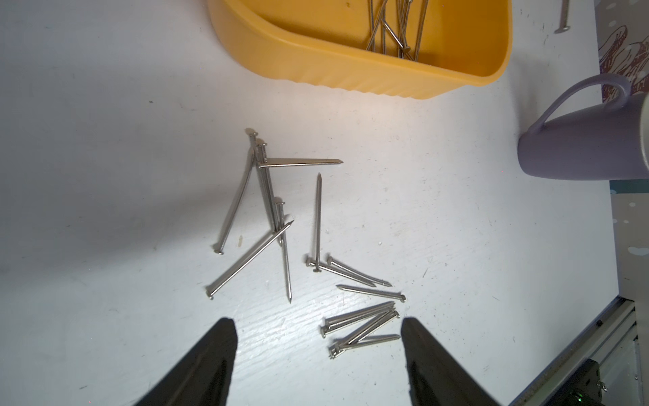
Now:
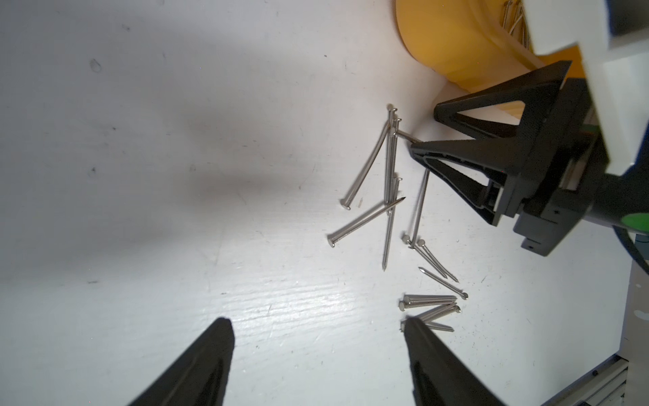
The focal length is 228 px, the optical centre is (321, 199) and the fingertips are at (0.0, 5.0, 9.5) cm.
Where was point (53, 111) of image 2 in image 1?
out of view
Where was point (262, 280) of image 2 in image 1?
[131, 359]
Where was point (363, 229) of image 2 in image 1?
[251, 267]
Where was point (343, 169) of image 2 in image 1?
[208, 212]
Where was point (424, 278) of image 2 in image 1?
[346, 295]
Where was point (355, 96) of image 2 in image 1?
[202, 132]
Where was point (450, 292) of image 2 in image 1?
[385, 299]
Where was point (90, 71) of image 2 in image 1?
out of view
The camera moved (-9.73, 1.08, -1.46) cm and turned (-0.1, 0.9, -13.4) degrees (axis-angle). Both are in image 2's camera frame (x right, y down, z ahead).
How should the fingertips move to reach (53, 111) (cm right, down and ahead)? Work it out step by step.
In image 1: out of view, so can't triangulate
Depth ≈ 10.5 cm
Right of the camera ≈ -12.4 cm
Down from the camera ≈ -3.8 cm
Offset = (right, down, depth) − fingertips = (-12.4, -3.8, 10.5) − (0.0, 5.0, 9.5) = (-12.4, -8.8, 1.0) cm
If I closed now, would that point be between the fingertips? no
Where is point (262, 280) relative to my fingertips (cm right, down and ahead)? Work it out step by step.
In image 1: (131, 359)
Lens distortion: small
Corrected for the turn = (131, 359) rotated by (0.1, -0.9, 13.4) degrees = (93, 311)
Shift in x = 93 − 262 = -169 px
Pixels from centre = 93 − 321 = -228 px
Depth = (focal length × move right − pixels from centre × move ahead) ÷ shift = (228 × (-9.73) − (-228) × (-1.46)) ÷ (-169) = (-2218.44 − 332.88) ÷ (-169) = -2551.32 ÷ (-169) = 15.1 cm
Right of the camera ≈ -3.9 cm
Down from the camera ≈ 5.1 cm
Offset = (right, down, depth) − fingertips = (-3.9, 5.1, 15.1) − (0.0, 5.0, 9.5) = (-3.9, 0.1, 5.6) cm
If I closed now, would that point be between the fingertips? no
